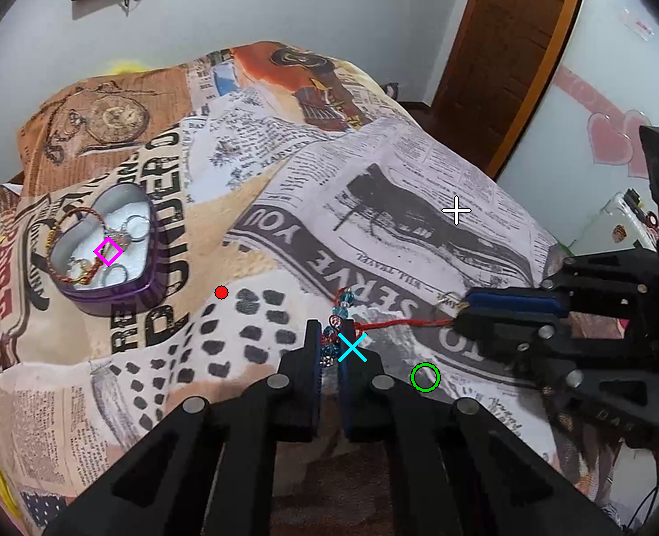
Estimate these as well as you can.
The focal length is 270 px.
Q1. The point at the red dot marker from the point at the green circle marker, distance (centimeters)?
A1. 10.8 centimetres.

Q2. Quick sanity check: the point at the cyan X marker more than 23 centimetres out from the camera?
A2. No.

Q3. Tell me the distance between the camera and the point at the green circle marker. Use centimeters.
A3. 11.6 centimetres.

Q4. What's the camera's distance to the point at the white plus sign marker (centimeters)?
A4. 23.2 centimetres.

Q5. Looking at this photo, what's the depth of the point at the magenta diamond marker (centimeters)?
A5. 14.6 centimetres.

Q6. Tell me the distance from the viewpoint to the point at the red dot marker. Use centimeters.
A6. 13.2 centimetres.

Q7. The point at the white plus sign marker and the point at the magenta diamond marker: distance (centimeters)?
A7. 28.9 centimetres.

